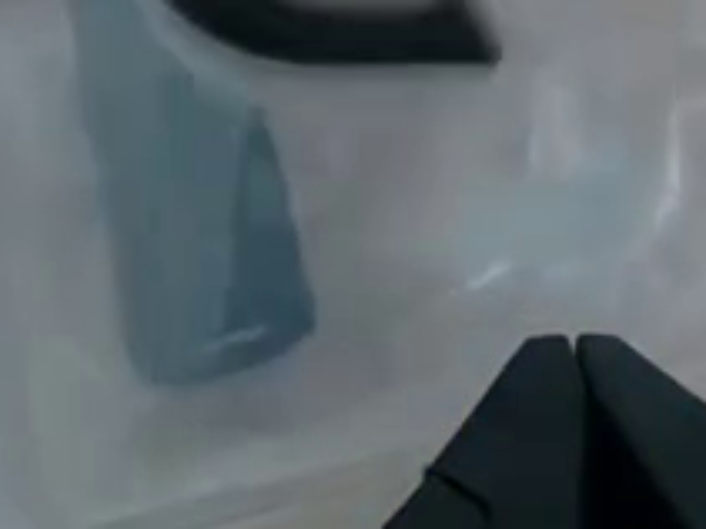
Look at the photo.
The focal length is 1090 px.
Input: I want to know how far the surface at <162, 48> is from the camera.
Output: 12.3 in.
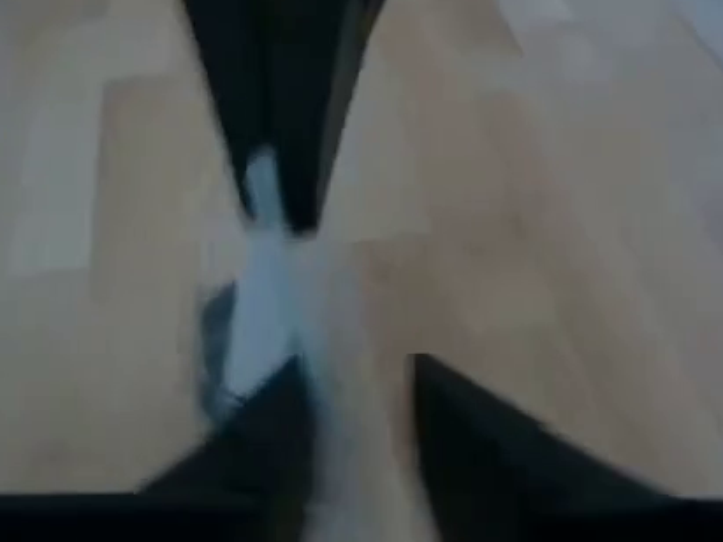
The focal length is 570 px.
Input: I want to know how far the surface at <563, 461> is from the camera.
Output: 2.6 in.
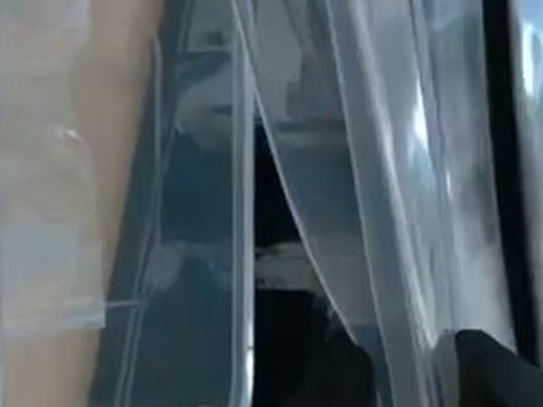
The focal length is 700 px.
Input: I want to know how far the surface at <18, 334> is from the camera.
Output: 16.2 in.
